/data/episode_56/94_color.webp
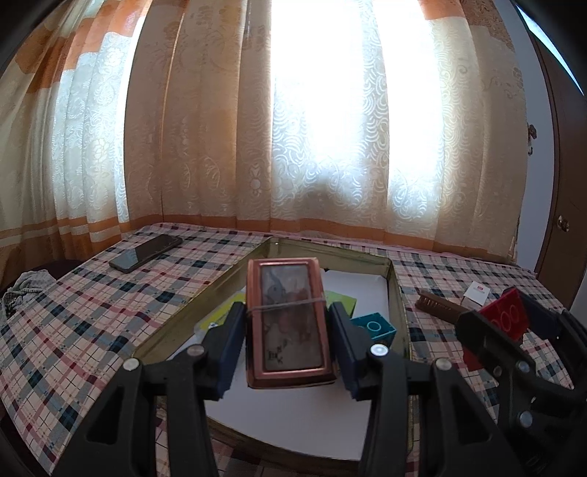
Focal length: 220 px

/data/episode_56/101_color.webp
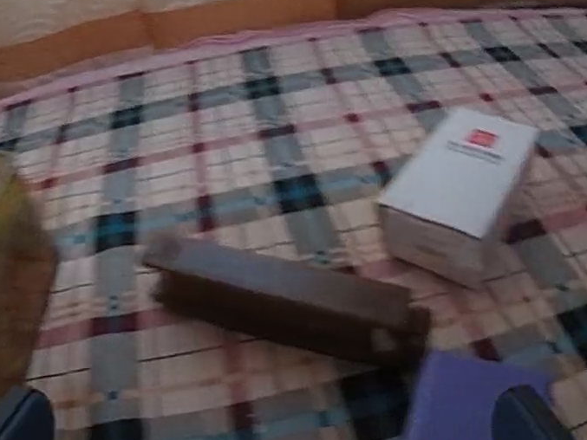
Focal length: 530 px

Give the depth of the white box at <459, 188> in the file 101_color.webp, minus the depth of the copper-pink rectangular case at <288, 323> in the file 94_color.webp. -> 78 mm
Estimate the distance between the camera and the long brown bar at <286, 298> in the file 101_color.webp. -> ~160 mm
